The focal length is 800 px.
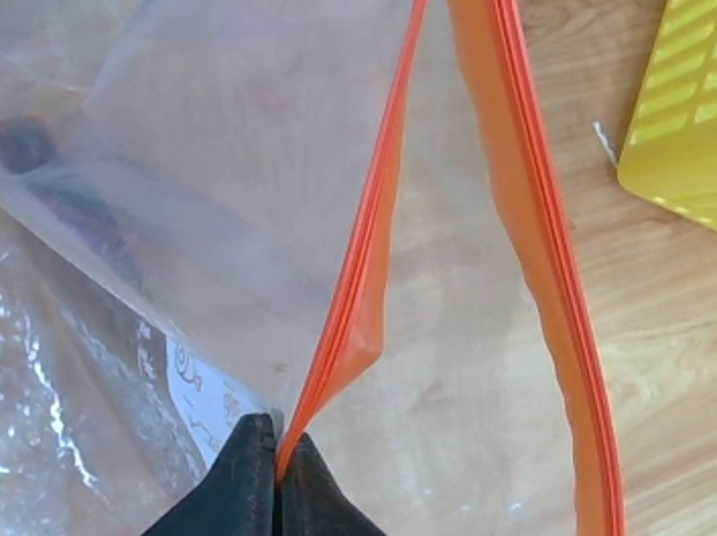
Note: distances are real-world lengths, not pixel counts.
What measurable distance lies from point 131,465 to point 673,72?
29.7 centimetres

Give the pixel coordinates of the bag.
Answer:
[208, 153]

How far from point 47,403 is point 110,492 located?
47mm

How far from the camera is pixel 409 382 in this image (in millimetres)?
373

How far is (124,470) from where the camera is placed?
32.6 cm

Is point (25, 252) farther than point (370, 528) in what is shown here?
Yes

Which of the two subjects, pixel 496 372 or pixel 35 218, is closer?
pixel 35 218

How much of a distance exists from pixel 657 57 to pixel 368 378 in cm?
20.4

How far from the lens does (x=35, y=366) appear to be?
12.52 inches

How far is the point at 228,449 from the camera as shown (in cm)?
12.3

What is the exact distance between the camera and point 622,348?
0.412 metres

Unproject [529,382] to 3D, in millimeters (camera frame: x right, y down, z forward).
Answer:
(82, 56, 393)

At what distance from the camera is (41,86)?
1.075 feet

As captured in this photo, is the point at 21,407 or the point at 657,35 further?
the point at 657,35

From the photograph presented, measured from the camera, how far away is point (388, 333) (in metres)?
0.371

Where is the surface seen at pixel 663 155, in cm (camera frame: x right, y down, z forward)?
(13.1, -4.8, 36.4)

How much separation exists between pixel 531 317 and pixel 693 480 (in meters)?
0.127

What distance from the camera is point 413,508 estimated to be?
14.49 inches
